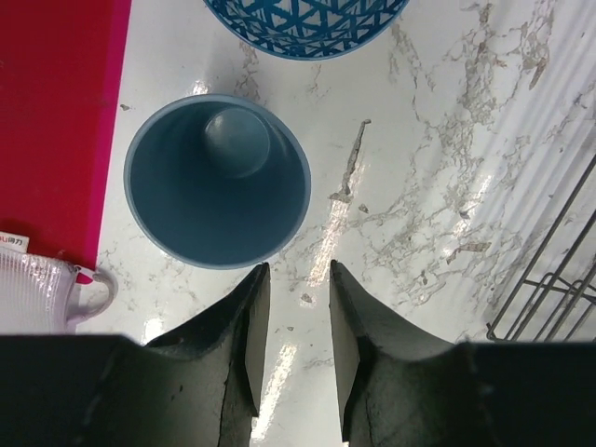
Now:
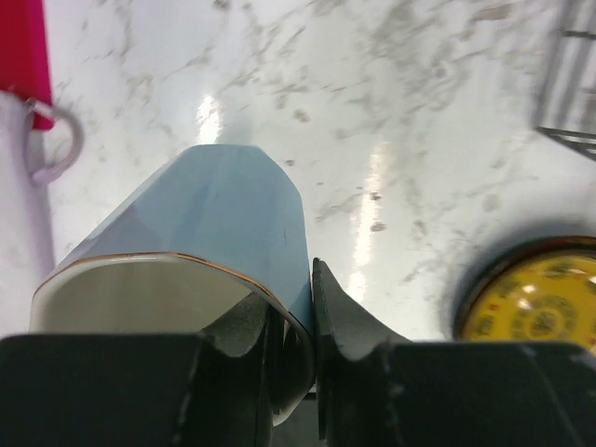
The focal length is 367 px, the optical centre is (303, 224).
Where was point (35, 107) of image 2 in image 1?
[80, 271]
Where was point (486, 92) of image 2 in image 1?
[456, 297]
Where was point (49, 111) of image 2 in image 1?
[91, 274]
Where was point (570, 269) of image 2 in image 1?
hidden
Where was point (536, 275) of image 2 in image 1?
hidden
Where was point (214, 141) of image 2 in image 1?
hidden
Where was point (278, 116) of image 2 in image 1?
[289, 296]
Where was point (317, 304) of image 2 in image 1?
on the gripper
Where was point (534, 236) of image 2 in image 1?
hidden
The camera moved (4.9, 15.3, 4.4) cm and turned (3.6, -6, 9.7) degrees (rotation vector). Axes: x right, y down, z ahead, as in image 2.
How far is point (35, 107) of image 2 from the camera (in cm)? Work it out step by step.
Same point in image 1: (80, 271)
Lens distortion: small
With the camera's turn undone = (80, 271) rotated by (-3.6, 6, -9.7) degrees = (139, 324)
Disparity in y = 324 - 107 = 217 px
Pixels from centre = 324 - 224 = 100 px
Depth = (focal length × move down - pixels from centre × move ahead) / disparity = (367 × 15.3 - 100 × 4.4) / 217 = (5615.1 - 440) / 217 = 5175.1 / 217 = 23.8 cm
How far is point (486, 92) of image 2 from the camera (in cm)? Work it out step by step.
Same point in image 1: (456, 297)
Lens distortion: small
With the camera's turn undone = (456, 297) rotated by (-3.6, 6, -9.7) degrees = (519, 294)
Disparity in y = 294 - 92 = 202 px
Pixels from centre = 294 - 224 = 70 px
Depth = (focal length × move down - pixels from centre × move ahead) / disparity = (367 × 15.3 - 70 × 4.4) / 202 = (5615.1 - 308) / 202 = 5307.1 / 202 = 26.3 cm
